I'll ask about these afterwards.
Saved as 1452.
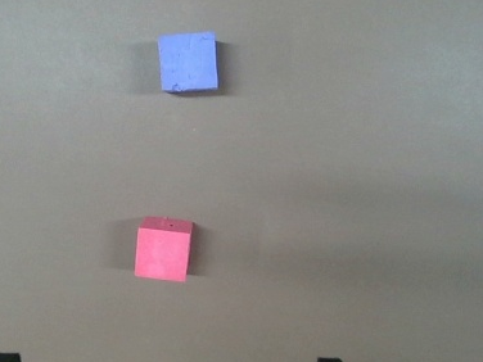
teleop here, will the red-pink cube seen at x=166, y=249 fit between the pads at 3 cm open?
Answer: no
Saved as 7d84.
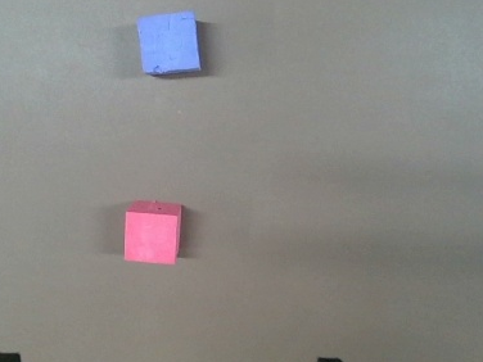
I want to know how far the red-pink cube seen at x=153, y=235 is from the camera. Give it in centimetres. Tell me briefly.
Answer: Roughly 57.6 cm from the viewpoint.
